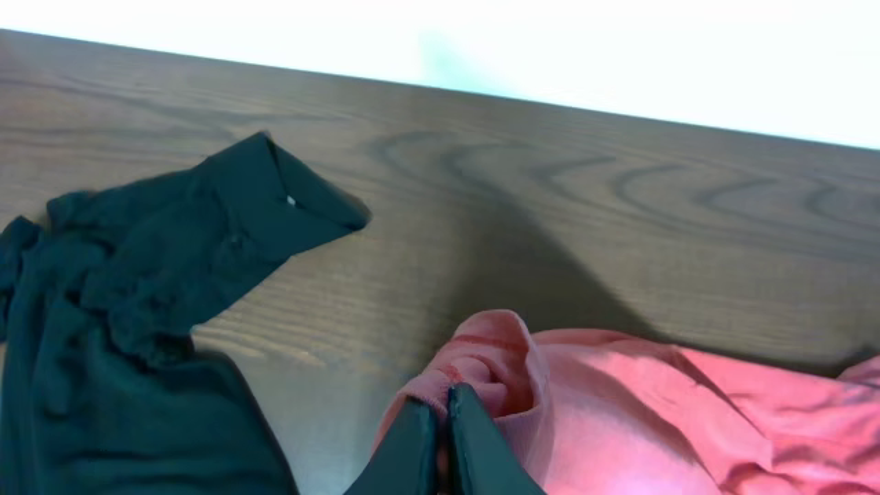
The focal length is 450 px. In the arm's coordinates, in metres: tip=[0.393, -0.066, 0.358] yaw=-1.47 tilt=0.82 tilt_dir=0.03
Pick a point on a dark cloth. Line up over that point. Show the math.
Dark cloth: pixel (132, 420)
Going straight down, the gripper lands at: (411, 413)
Error right in the image ≈ -0.260 m
Error up in the image ≈ -0.011 m
Image right, in the arm's axes = (cos(yaw), sin(yaw)) = (cos(-1.47), sin(-1.47)) = (0.101, -0.995)
Image up, in the arm's axes = (-sin(yaw), cos(yaw)) = (0.995, 0.101)
Move = error right × image right + error up × image up = -0.260 × (0.101, -0.995) + (-0.011) × (0.995, 0.101) = (-0.037, 0.258) m
Target = tip + move = (0.393, -0.066) + (-0.037, 0.258) = (0.356, 0.192) m
Length of the move = √((-0.037)² + 0.258²) = 0.261 m
Lined up already (within 0.02 m)? 0.261 ≥ 0.02, so no
